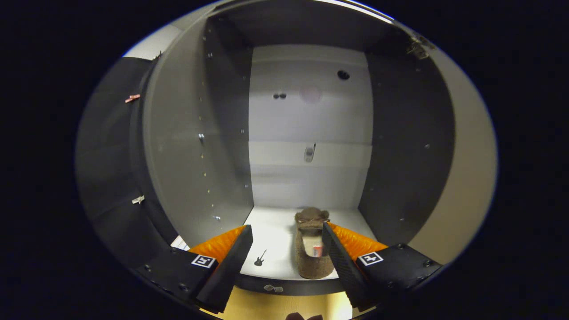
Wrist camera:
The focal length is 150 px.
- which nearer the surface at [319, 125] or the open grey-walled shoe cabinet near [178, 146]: open grey-walled shoe cabinet near [178, 146]
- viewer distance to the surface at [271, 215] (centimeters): 41.1
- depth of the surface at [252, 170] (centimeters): 42.6
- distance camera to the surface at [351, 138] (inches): 14.5
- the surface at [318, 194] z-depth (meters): 0.430
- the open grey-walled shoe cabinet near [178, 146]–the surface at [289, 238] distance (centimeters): 31.4
